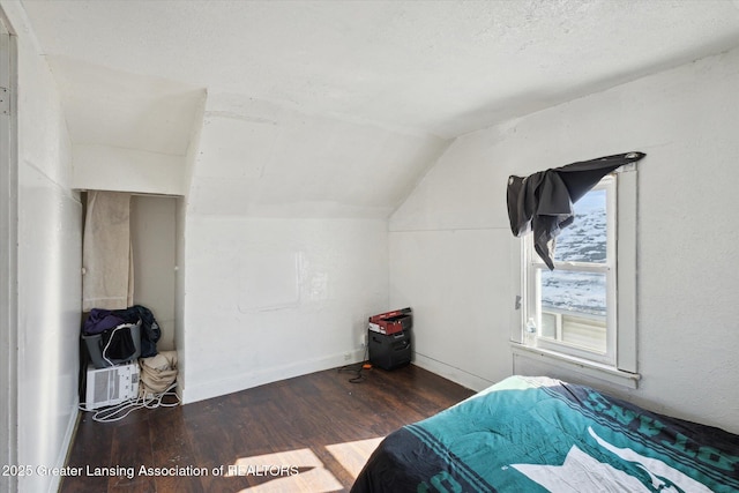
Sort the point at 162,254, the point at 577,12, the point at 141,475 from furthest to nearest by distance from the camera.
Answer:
the point at 162,254 → the point at 141,475 → the point at 577,12

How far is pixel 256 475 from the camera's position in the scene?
6.73 feet

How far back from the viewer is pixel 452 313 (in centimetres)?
333

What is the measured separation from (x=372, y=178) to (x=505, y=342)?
74.4 inches

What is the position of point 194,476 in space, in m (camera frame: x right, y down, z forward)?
(-1.02, 1.33, 2.04)

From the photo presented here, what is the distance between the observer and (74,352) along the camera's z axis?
2660 mm

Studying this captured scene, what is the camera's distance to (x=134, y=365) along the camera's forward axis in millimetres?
2975

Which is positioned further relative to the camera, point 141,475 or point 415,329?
point 415,329

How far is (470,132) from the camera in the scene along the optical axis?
311 cm

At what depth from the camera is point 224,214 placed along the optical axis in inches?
122

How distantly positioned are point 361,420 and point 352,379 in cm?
76

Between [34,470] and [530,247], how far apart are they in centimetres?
309

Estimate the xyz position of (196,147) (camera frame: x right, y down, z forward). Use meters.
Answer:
(-1.24, -0.71, 2.52)

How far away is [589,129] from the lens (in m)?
2.33

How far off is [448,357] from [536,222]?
1.59 metres

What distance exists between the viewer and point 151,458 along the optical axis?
2.19 metres

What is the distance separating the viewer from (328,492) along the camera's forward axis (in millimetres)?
1915

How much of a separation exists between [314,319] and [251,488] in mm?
1786

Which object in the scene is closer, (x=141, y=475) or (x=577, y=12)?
(x=577, y=12)

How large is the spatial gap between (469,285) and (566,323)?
32.2 inches

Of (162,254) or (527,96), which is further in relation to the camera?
(162,254)

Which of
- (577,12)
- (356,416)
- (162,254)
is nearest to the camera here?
(577,12)

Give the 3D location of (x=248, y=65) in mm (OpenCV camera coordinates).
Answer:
(-653, -981, 1899)
